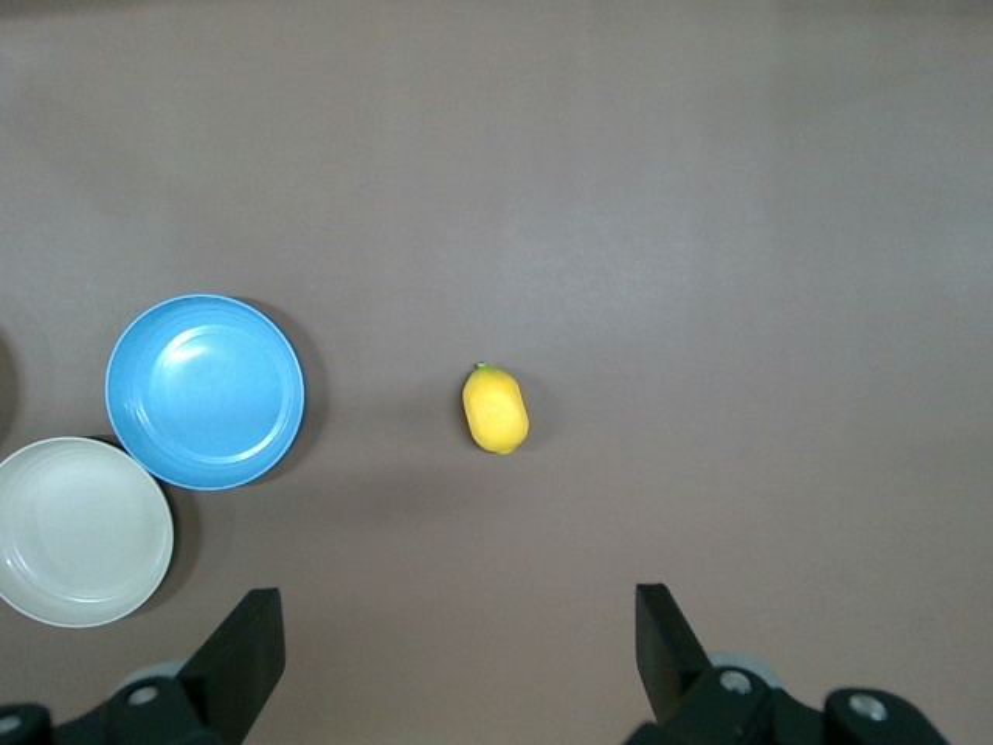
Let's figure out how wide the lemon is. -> Roughly 0.056 meters
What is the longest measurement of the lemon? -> Roughly 0.092 meters
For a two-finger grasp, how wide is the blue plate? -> Roughly 0.196 meters
